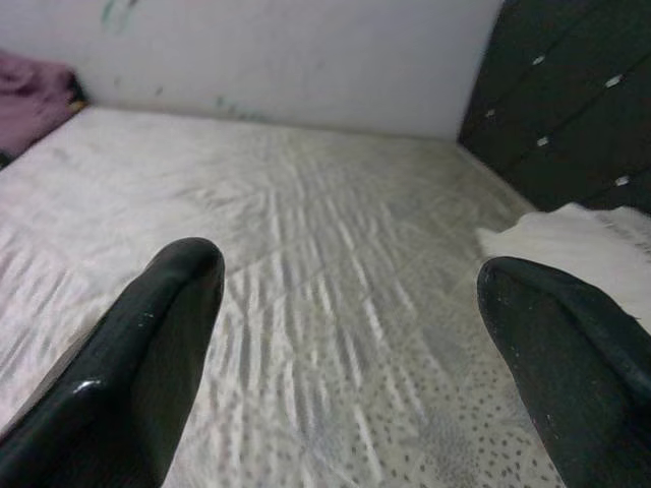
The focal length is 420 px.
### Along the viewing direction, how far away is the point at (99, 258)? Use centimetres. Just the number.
67.7

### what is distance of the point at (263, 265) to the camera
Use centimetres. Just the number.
72.6

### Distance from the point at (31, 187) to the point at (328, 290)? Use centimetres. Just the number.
63.8

